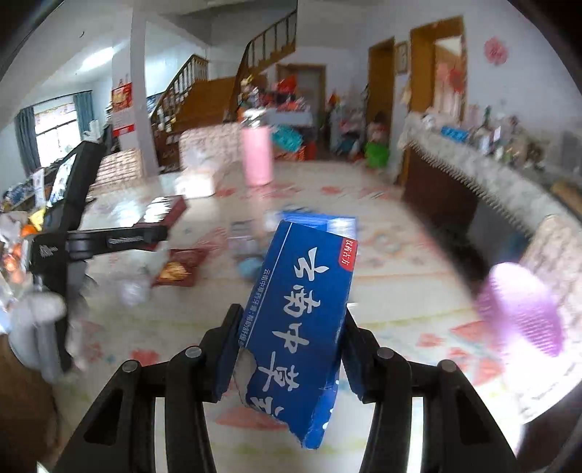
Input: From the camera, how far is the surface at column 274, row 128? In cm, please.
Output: 238.1 centimeters
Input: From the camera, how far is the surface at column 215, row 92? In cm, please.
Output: 311.2 centimeters
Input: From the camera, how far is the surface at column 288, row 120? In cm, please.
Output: 254.7 centimeters
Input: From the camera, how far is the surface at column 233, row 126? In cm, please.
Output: 86.0 centimeters
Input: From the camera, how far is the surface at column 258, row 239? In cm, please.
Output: 33.7 centimeters
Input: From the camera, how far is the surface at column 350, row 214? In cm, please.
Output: 39.4 centimeters
